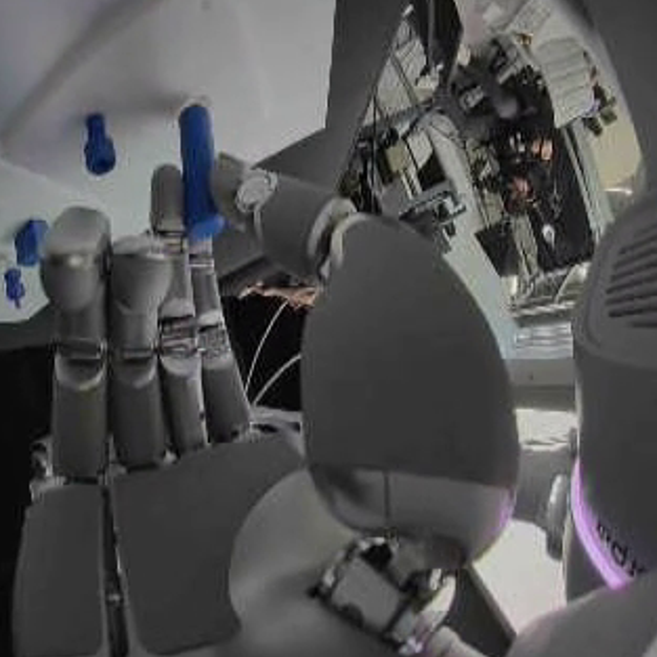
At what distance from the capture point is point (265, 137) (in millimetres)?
182

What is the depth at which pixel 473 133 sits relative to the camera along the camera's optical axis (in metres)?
1.936

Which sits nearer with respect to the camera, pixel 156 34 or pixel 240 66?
pixel 156 34

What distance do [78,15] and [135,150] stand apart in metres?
0.074

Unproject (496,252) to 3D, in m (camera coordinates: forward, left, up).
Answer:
(2.733, -1.805, 0.560)

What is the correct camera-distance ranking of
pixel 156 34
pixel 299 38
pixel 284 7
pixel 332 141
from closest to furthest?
pixel 156 34, pixel 284 7, pixel 299 38, pixel 332 141

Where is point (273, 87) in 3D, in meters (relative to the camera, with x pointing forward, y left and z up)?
(0.135, 0.027, 0.112)

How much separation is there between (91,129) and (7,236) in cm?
10.1

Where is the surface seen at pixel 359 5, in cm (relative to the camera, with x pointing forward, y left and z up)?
(11.0, -2.6, 13.4)

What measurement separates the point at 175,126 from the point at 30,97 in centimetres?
7.5

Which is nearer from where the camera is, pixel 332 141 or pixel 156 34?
pixel 156 34

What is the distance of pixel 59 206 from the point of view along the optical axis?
0.104m

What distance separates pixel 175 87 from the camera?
0.091m

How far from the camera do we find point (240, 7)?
7.6 centimetres

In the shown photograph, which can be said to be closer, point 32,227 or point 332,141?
point 32,227

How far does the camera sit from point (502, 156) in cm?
198.6

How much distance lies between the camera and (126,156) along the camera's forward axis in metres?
0.108

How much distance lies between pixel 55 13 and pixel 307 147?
222mm

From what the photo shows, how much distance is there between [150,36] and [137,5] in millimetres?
12

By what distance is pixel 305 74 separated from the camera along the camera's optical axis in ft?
0.459

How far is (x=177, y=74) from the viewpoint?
0.280 feet

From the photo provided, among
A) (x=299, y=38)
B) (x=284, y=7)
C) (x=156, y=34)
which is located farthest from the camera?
(x=299, y=38)

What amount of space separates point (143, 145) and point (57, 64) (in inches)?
2.52
